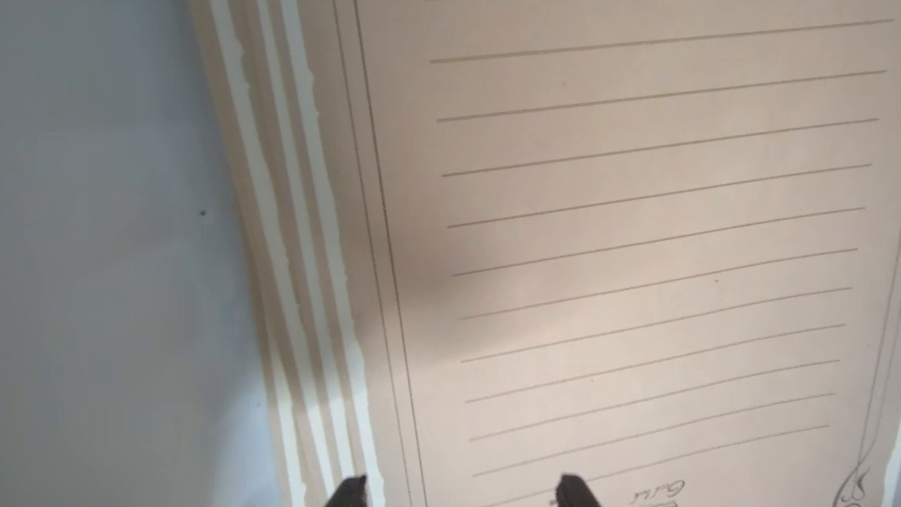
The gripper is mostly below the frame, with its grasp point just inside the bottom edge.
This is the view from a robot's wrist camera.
(1) Can you tell me the distance from the gripper's fingers to the paper at x=589, y=95?
a) 5.4in b) 8.1in c) 3.6in
Solution: c
